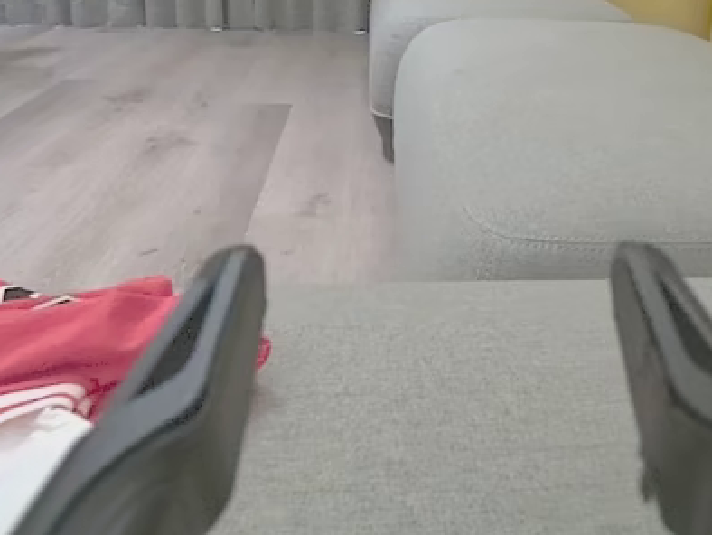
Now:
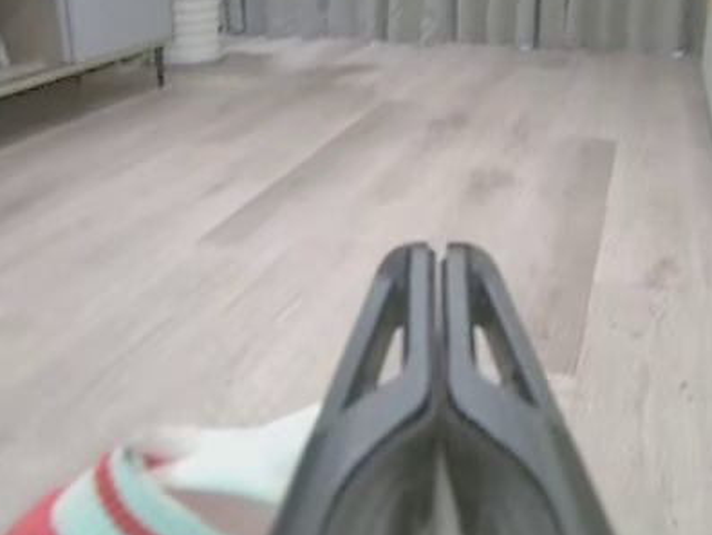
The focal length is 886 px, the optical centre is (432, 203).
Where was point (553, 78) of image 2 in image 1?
[239, 55]
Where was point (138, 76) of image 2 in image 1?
out of view
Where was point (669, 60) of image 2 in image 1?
[351, 37]
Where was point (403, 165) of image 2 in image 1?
[78, 134]
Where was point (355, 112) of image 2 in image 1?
[31, 91]
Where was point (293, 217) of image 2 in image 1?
out of view
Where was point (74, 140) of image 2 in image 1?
out of view
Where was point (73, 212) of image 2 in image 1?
out of view
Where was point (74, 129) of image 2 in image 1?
out of view
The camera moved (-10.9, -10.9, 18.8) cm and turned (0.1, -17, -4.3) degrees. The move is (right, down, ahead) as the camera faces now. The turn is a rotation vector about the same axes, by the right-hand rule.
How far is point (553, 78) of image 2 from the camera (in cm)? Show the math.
Same point in image 1: (239, 55)
Lens distortion: small
Corrected for the turn = (239, 55) rotated by (-0.1, 17, 4.3) degrees = (516, 55)
Shift in x = 516 − 553 = -37 px
Pixels from centre = 516 − 432 = 84 px
Depth = (focal length × move right − pixels from centre × move ahead) / shift = (886 × (-10.9) − 84 × 18.8) / (-37) = (-9657.4 − 1579.2) / (-37) = -11236.6 / (-37) = 303.7 cm
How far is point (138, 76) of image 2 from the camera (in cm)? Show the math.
Same point in image 1: out of view, so can't triangulate
Depth by eye ≈ 294.6 cm
